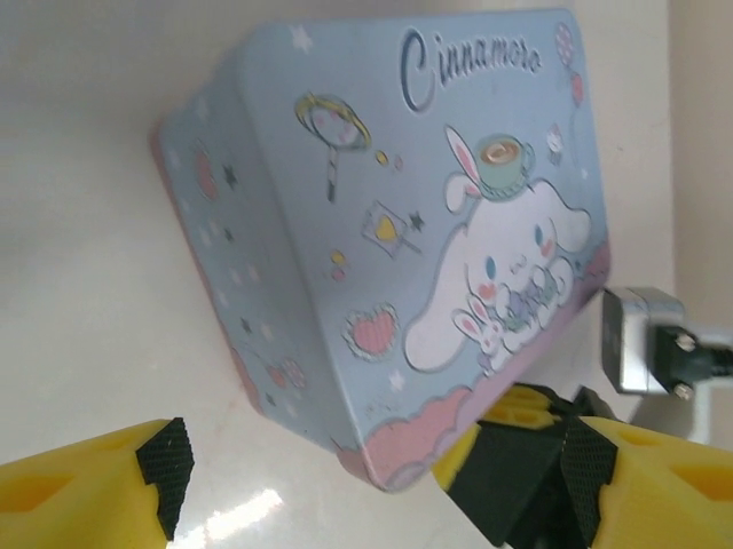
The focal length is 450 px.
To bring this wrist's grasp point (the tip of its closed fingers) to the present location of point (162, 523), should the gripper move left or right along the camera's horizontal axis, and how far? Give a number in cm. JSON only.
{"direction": "left", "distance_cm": 4.0}

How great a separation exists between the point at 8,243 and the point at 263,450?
0.116 metres

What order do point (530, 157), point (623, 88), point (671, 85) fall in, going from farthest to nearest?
point (671, 85), point (623, 88), point (530, 157)

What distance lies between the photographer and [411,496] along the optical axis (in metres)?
0.242

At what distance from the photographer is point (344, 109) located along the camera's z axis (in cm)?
11.3

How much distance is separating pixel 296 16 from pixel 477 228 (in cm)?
12.2

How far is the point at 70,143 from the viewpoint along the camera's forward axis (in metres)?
0.139

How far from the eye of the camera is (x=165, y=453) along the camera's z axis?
0.084 metres

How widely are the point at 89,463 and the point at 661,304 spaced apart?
0.201 m

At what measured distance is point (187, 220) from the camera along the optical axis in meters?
0.157

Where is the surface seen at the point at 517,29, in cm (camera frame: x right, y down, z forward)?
(5.4, -8.8, 16.2)

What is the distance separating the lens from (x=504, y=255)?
161mm

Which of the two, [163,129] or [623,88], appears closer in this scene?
[163,129]

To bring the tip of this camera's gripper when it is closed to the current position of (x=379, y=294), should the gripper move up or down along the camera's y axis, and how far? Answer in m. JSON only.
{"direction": "up", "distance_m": 0.029}

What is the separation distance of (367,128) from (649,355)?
0.495ft

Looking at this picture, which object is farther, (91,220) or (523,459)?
(523,459)

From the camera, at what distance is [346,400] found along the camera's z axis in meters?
0.115

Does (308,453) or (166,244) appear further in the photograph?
(308,453)

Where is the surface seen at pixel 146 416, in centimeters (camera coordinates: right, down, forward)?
(-7.6, 5.0, 15.4)

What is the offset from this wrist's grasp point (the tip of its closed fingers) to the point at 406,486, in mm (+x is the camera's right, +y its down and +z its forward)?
(9, 28, 36)

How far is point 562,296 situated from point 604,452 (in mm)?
121

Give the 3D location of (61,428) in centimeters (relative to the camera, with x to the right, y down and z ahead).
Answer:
(-9.5, 4.9, 13.8)

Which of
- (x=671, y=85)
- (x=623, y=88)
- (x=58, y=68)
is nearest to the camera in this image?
(x=58, y=68)

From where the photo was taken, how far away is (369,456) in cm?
12.0

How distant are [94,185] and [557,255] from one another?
173 mm

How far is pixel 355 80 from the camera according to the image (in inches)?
4.52

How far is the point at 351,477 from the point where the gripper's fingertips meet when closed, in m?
0.137
